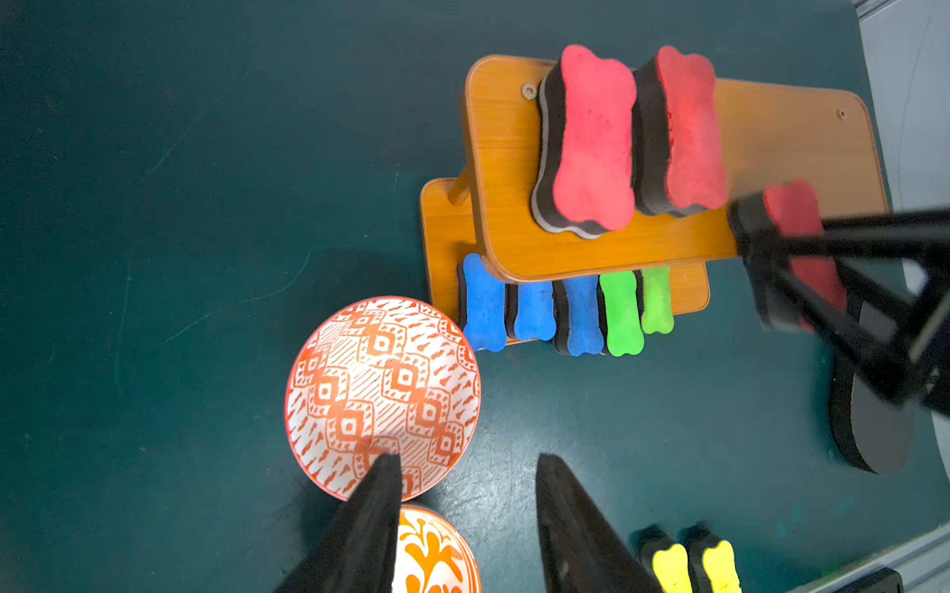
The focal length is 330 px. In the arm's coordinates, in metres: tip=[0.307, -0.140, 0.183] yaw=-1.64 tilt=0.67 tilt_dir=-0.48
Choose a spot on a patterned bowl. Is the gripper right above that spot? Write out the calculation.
Patterned bowl: at (384, 384)
Where the gripper would land: (405, 390)
Error right in the picture ~ -0.015 m
Error up in the picture ~ 0.005 m
Picture right, in the arm's axes = (cos(yaw), sin(yaw)) = (cos(-1.64), sin(-1.64)) = (-0.069, -0.998)
Picture up, in the arm's axes = (-sin(yaw), cos(yaw)) = (0.998, -0.069)
Move = error right * picture right + error up * picture up = -0.015 * (-0.069, -0.998) + 0.005 * (0.998, -0.069) = (0.006, 0.015) m
Target = tip + move = (0.307, -0.140) + (0.006, 0.015) = (0.313, -0.125) m
Distance to move = sqrt(0.006**2 + 0.015**2) = 0.016 m
Lined up (within 0.02 m)? 0.016 < 0.02, so yes
